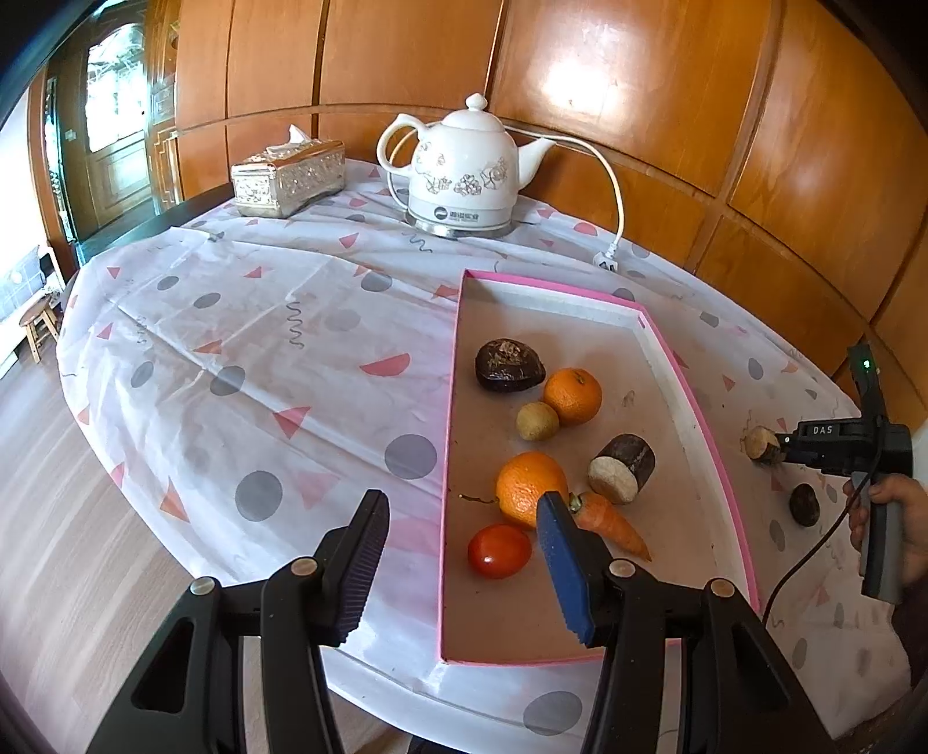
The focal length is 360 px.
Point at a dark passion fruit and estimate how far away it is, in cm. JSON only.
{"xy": [509, 366], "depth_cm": 23.4}
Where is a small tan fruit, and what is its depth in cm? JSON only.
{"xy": [537, 421], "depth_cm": 21.0}
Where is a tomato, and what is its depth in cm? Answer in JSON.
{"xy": [499, 550], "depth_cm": 15.0}
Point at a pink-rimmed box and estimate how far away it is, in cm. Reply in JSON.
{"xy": [667, 354], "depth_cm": 27.4}
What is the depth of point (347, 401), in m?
0.227
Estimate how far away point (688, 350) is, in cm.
34.4
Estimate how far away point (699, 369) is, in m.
0.326
